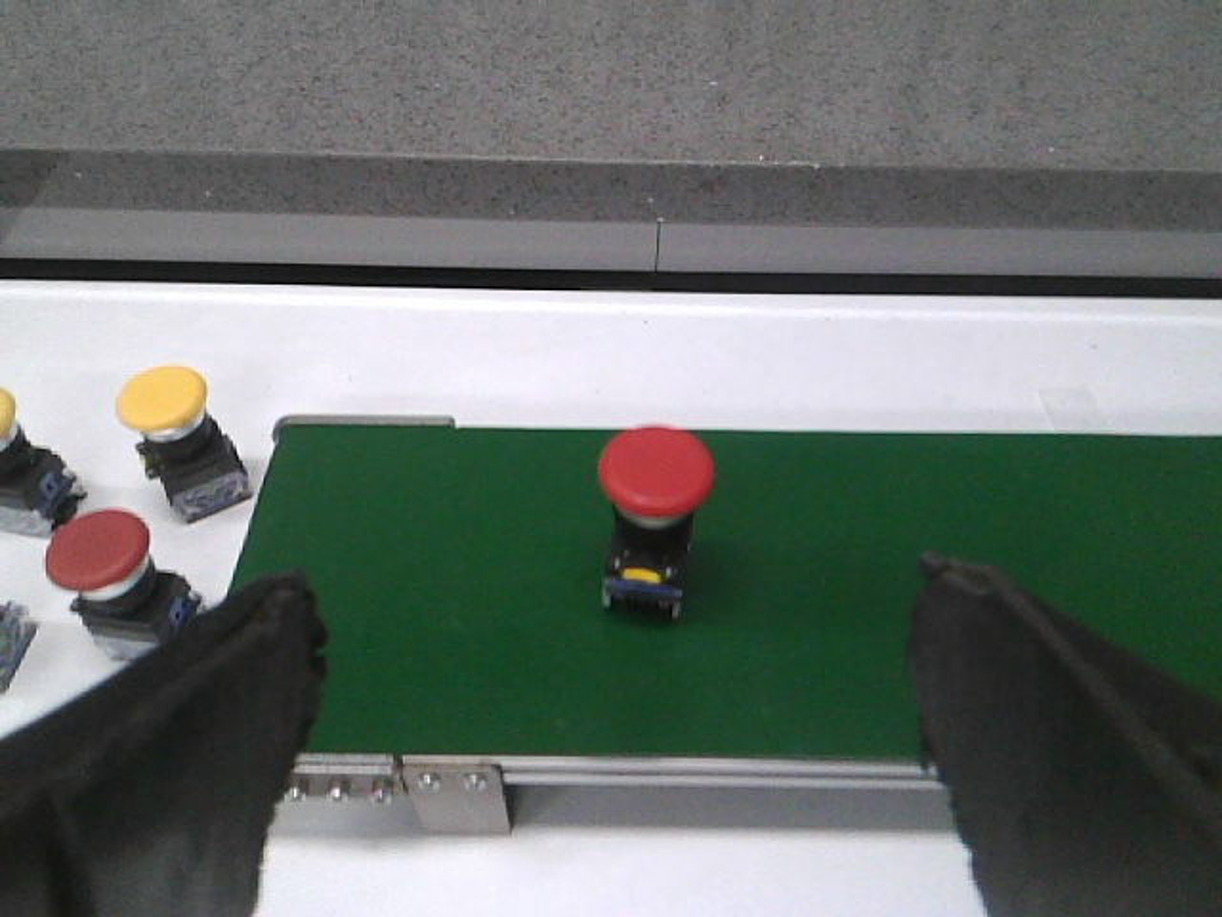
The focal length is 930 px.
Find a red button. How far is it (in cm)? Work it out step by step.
Pixel: (655, 469)
Endpoints: (600, 471), (713, 471)
Size in pixels = 713 - 600 = 113 px
True size ~ 3.7 cm
Depth = focal length * true size / size in pixels = 930 * 3.7 / 113 = 30.5 cm
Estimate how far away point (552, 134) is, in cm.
51.2
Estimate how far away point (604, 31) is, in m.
0.586
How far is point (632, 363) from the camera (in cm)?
53.3
